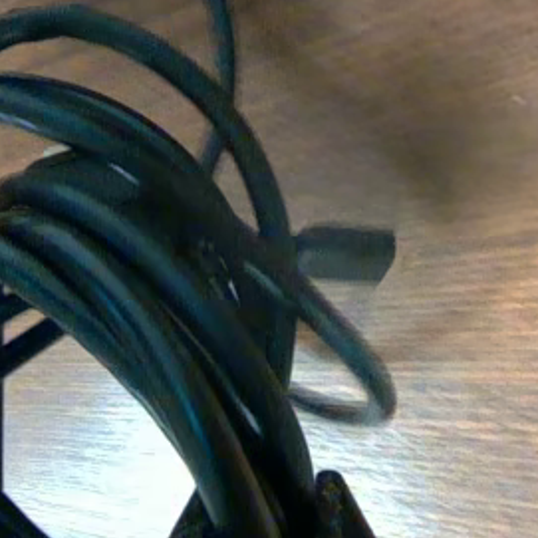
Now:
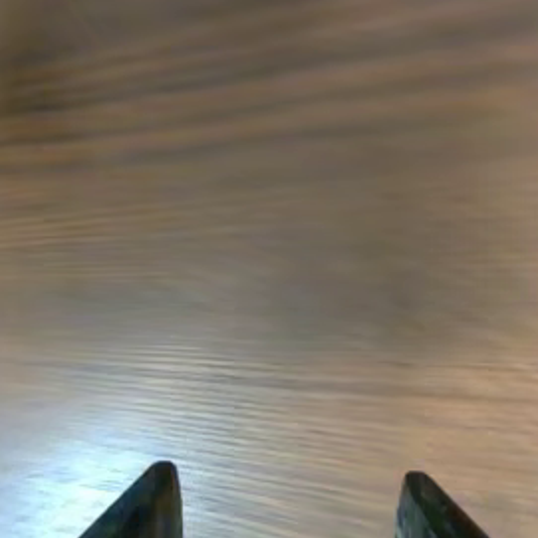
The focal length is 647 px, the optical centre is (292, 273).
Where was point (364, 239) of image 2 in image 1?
[410, 79]
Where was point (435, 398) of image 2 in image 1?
[516, 244]
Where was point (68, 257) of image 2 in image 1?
hidden
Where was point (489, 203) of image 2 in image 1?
out of view
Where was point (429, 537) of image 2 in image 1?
on the gripper
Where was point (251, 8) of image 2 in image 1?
out of view
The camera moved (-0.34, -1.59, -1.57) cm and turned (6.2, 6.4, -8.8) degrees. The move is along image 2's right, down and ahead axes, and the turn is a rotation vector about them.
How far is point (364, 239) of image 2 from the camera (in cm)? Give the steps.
Same point in image 1: (410, 79)
Lens distortion: small
Corrected for the turn = (410, 79) rotated by (-6.2, -6.4, 8.8) degrees = (357, 169)
Parallax in y = 169 - 239 = -70 px
Pixels from centre = 169 - 273 = -104 px
Depth = (focal length * move down - pixels from centre * move ahead) / parallax = (647 * (-1.59) - (-104) * (-1.57)) / (-70) = (-1028.73 - 163.28) / (-70) = -1192.01 / (-70) = 17.0 cm
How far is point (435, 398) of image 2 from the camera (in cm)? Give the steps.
Same point in image 1: (516, 244)
Lens distortion: small
Corrected for the turn = (516, 244) rotated by (-6.2, -6.4, 8.8) degrees = (435, 342)
Parallax in y = 342 - 398 = -56 px
Pixels from centre = 342 - 273 = 69 px
Depth = (focal length * move down - pixels from centre * move ahead) / parallax = (647 * (-1.59) - 69 * (-1.57)) / (-56) = (-1028.73 - (-108.33)) / (-56) = -920.4 / (-56) = 16.4 cm
